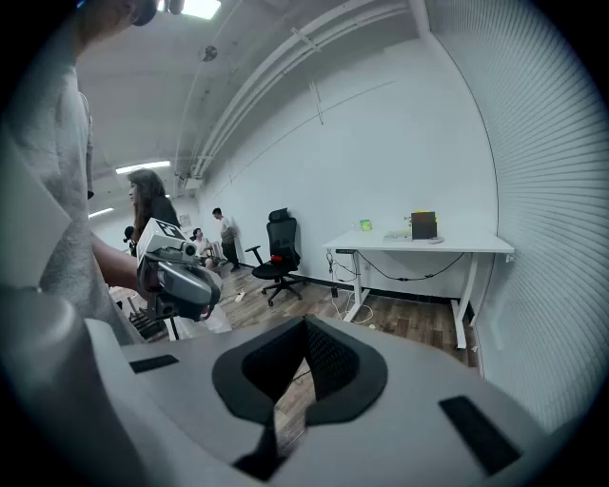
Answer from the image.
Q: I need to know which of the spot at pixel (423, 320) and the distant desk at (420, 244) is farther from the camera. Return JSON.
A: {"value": "spot at pixel (423, 320)"}
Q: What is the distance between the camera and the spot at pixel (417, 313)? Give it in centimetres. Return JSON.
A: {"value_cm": 104.9}
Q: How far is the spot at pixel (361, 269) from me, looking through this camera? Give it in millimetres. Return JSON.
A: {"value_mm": 1534}
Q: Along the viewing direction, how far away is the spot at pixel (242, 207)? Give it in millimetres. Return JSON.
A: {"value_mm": 2824}
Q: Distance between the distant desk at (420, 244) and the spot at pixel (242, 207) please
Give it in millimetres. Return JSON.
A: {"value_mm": 3021}
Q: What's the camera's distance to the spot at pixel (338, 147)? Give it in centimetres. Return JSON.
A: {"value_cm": 131.3}
